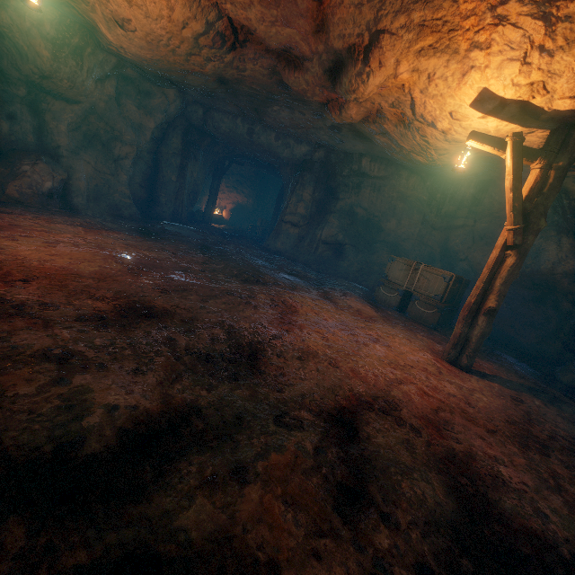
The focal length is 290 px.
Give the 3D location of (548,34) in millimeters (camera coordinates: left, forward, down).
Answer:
(-3360, 3701, -3256)

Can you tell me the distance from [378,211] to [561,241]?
6479 millimetres

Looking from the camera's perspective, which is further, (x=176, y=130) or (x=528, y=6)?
(x=176, y=130)

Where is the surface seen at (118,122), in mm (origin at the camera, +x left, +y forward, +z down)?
(5909, 10031, -5752)

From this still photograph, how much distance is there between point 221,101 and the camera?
35.9 ft

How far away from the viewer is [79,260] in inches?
187

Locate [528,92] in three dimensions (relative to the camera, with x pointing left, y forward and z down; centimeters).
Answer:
(-380, 453, -308)

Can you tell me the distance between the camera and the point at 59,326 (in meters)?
3.00

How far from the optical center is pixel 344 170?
40.4ft

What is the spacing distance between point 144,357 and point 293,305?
359 centimetres

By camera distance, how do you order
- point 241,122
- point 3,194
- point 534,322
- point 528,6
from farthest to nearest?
point 241,122
point 534,322
point 3,194
point 528,6

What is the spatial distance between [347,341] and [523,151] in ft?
14.9

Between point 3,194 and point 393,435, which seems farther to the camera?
point 3,194

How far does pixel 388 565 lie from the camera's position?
165 cm

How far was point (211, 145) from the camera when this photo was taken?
600 inches

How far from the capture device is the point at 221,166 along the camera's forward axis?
17391 mm

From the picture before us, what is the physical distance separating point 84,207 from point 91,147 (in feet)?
8.50

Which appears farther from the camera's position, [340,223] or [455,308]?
[340,223]

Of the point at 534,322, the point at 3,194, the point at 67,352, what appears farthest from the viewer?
the point at 534,322

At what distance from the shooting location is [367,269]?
13086 mm

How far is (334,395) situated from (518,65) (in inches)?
212

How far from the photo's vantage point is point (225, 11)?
5770 millimetres

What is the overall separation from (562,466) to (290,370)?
3436 mm
